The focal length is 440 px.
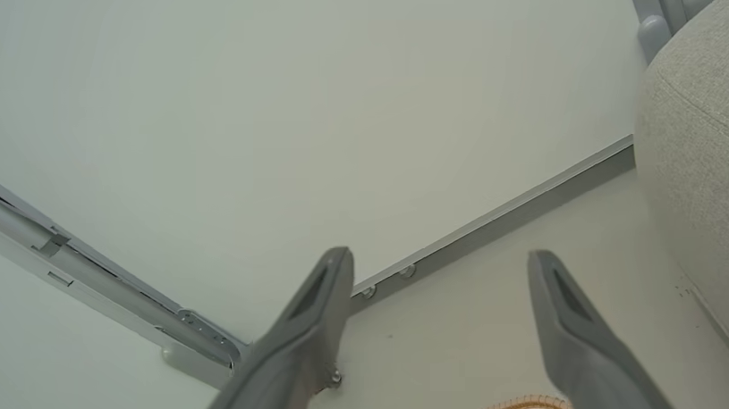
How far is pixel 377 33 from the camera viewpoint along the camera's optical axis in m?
0.64

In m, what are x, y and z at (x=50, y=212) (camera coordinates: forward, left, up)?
(0.854, 0.562, -0.018)

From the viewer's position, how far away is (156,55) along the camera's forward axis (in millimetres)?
683

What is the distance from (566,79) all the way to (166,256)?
790 millimetres

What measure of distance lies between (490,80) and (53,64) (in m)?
0.63

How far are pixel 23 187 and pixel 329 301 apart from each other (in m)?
0.93

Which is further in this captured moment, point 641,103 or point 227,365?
point 227,365

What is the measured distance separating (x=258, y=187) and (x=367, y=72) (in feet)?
0.91

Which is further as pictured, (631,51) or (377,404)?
(377,404)

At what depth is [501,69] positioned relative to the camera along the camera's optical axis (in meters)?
0.65

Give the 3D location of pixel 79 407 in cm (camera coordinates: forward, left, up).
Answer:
(68.7, 44.1, -31.4)

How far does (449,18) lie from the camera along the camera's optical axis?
0.62 metres

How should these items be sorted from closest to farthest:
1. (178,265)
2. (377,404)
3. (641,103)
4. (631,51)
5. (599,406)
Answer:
(599,406)
(641,103)
(631,51)
(377,404)
(178,265)

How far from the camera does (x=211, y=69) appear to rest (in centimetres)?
68.9

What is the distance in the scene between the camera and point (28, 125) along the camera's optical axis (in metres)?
0.76

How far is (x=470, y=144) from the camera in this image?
71.5cm

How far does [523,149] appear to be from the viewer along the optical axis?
0.71m

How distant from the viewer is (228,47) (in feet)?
2.20

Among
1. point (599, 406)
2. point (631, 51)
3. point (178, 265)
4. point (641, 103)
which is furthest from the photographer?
point (178, 265)

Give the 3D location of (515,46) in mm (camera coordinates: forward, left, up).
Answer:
(629, -217, 227)

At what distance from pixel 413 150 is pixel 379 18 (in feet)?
0.66

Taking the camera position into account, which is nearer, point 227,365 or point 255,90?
point 255,90

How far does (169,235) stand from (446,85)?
0.58m
